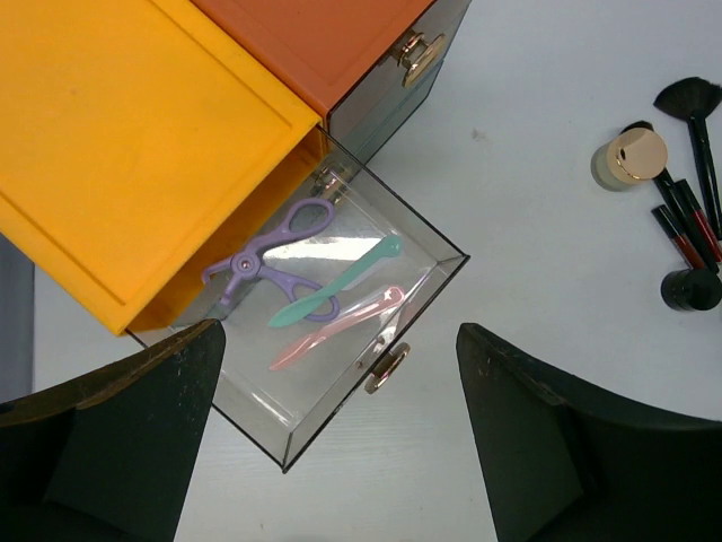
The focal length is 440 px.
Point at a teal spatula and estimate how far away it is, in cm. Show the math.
Location: (387, 247)
Endpoints: (271, 326), (401, 239)
Span in pixels = sqrt((401 - 271)^2 + (326 - 239)^2) = 156 px
Real span ≈ 10.6 cm
Depth = focal length * real span / span in pixels = 440 * 10.6 / 156 = 29.9 cm
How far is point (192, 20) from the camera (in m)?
0.24
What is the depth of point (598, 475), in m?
0.06
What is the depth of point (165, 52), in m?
0.24
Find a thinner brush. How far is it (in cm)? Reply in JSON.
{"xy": [690, 98], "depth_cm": 49.5}
